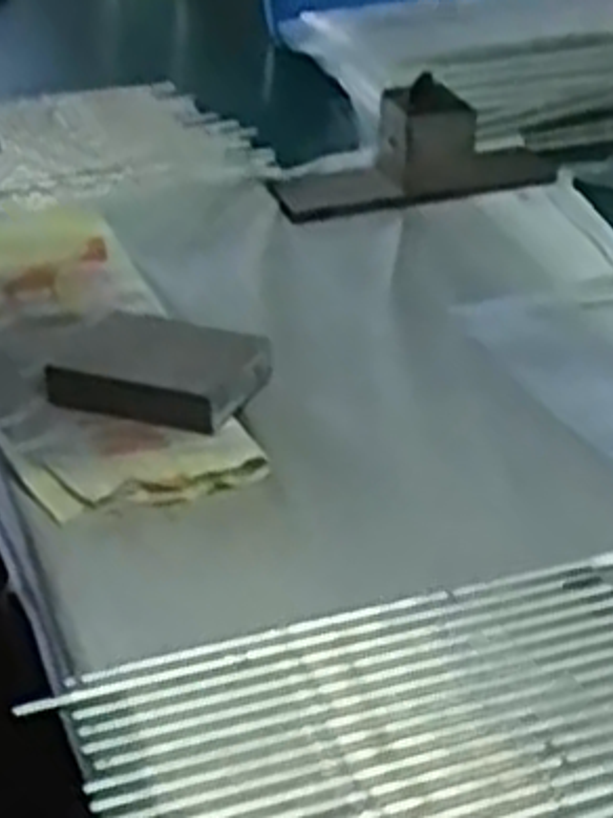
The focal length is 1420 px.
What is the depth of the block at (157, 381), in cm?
76.0
